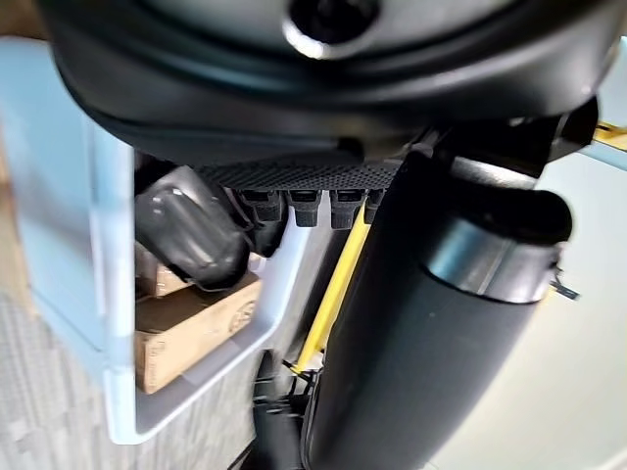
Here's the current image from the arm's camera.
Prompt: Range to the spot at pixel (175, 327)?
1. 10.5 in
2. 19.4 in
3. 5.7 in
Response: 2

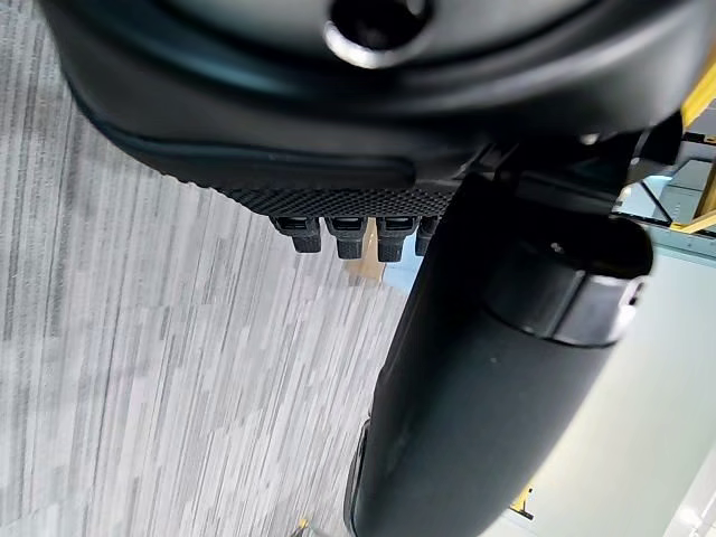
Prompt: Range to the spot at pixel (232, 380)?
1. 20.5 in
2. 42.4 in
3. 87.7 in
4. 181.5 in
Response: 2

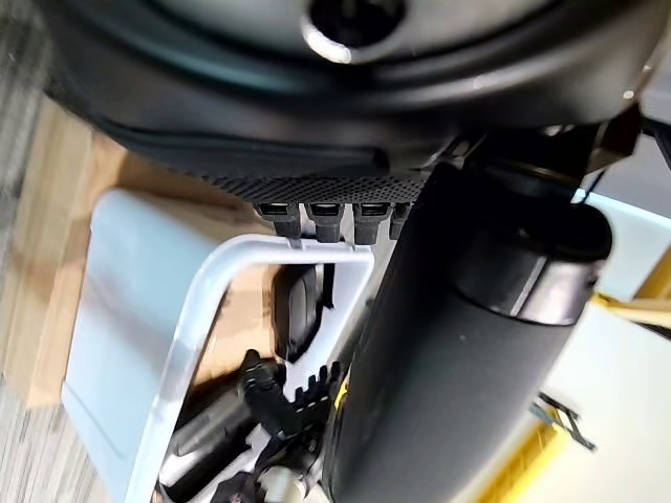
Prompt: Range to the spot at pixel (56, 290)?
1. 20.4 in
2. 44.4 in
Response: 1

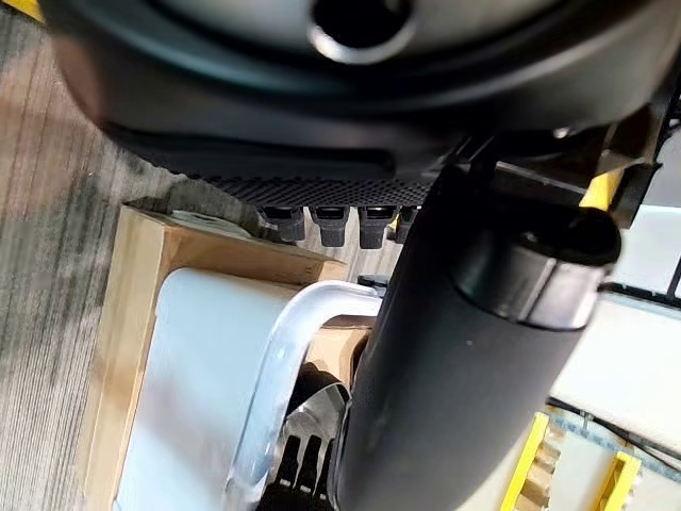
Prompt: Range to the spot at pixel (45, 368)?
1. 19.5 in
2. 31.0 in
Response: 1

